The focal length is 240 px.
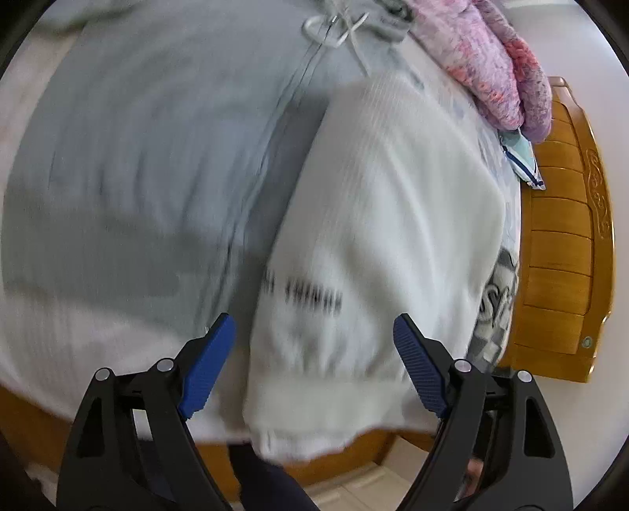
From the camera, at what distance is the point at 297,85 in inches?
7.32

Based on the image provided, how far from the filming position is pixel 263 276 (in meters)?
0.18

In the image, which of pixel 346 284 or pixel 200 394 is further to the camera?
pixel 346 284

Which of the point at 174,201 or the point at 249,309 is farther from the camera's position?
the point at 249,309

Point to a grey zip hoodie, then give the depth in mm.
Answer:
(157,157), 128 mm

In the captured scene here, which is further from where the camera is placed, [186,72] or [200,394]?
[186,72]

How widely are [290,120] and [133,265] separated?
0.17m

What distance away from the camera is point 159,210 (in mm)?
134

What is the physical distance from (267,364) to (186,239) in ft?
0.33

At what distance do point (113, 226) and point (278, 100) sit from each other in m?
0.16

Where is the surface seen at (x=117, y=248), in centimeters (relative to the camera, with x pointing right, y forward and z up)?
(-12.8, 11.8, 0.3)

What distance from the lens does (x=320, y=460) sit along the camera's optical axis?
1.00 m

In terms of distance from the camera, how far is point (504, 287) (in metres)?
0.33

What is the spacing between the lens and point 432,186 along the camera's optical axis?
0.598 feet

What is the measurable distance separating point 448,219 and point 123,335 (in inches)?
11.33

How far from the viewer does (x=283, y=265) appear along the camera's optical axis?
0.512 ft

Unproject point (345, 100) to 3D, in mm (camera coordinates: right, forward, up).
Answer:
(23, 159, 119)

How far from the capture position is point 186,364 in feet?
0.24
